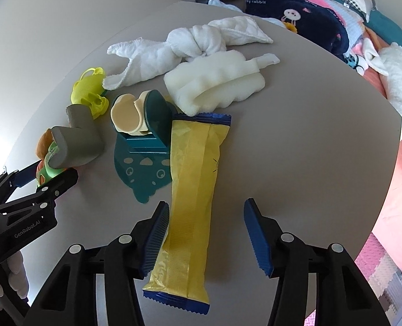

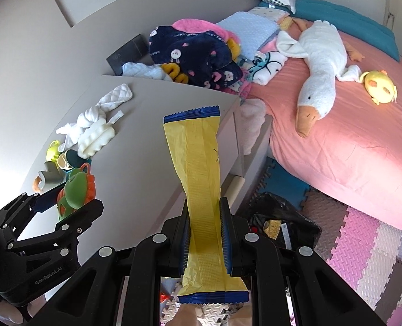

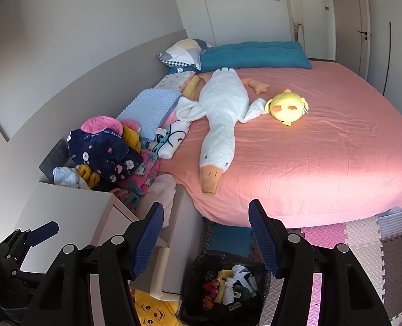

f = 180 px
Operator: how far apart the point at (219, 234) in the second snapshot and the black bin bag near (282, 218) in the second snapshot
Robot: ~30.9 in
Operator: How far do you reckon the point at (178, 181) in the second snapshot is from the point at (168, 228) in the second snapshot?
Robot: Estimated: 5.6 in.
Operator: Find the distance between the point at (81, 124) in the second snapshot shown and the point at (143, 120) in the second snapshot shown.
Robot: It's about 5.7 in.
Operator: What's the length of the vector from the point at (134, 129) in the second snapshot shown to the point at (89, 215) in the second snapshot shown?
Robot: Best guess: 8.0 in.
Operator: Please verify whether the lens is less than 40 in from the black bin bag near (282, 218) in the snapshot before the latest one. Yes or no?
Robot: Yes
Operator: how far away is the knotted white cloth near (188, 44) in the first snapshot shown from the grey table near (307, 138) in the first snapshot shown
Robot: They're about 5.6 in apart.
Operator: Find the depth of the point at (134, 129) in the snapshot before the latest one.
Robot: Roughly 11.8 in from the viewpoint.
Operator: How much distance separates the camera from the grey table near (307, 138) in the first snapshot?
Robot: The depth is 5.3 in.
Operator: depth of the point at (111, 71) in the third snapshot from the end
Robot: It's about 8.3 in away.
